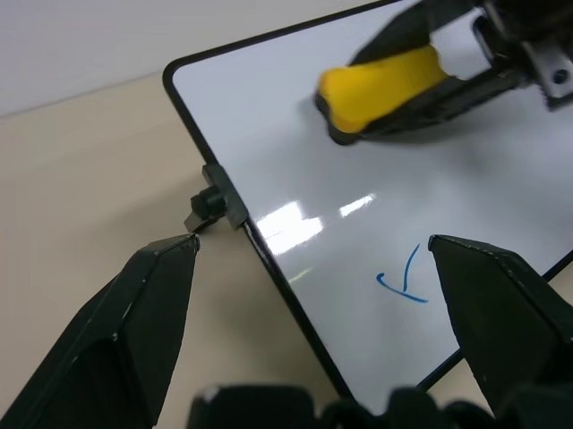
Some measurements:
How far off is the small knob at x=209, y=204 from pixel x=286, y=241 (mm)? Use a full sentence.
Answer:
The straight-line distance between pixel x=286, y=241 and the small knob at x=209, y=204 is 40 millimetres.
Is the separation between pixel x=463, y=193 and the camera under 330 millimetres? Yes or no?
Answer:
yes
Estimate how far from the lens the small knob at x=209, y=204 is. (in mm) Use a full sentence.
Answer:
The camera is separated from the small knob at x=209, y=204 by 162 millimetres.
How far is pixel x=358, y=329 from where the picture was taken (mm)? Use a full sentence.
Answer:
Seen from the camera, pixel x=358, y=329 lies at a depth of 161 millimetres.
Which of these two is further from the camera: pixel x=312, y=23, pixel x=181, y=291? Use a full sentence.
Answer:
Between pixel x=312, y=23 and pixel x=181, y=291, the object deeper in the scene is pixel x=312, y=23.
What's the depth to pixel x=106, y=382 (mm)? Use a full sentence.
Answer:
The distance between the lens and pixel x=106, y=382 is 61 millimetres.
